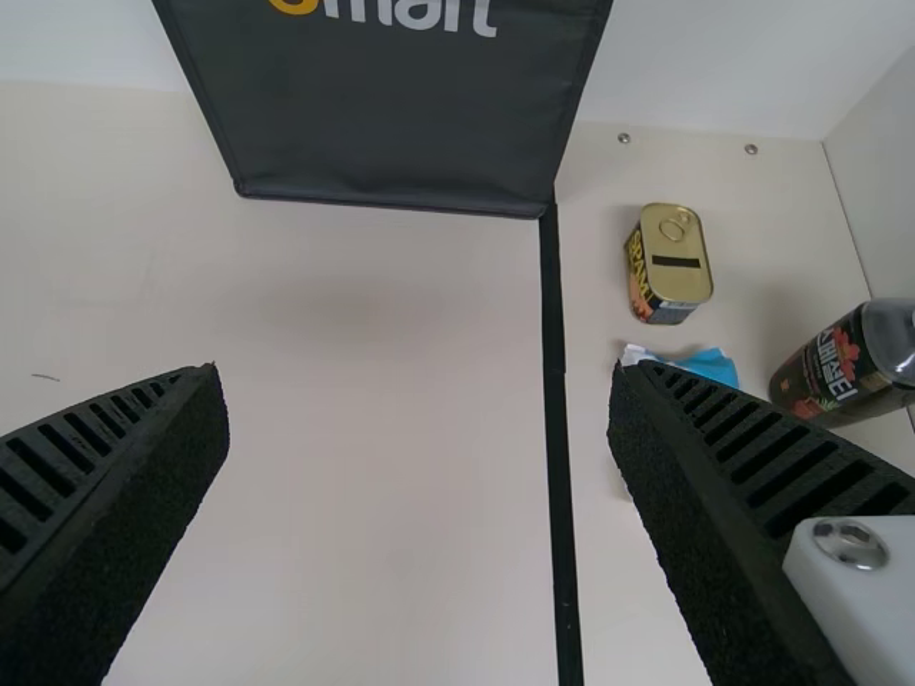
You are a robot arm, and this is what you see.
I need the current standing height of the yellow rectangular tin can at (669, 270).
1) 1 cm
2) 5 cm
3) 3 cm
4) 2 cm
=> 2
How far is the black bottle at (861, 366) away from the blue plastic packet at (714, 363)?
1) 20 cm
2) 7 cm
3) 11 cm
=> 3
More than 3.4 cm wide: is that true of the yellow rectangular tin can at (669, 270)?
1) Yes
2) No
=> 1
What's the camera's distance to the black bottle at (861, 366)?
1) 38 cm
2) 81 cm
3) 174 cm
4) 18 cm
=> 1
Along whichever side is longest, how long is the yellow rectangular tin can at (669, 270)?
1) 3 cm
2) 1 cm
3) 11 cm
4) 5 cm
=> 3
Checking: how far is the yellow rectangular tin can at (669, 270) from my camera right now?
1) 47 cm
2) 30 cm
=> 1
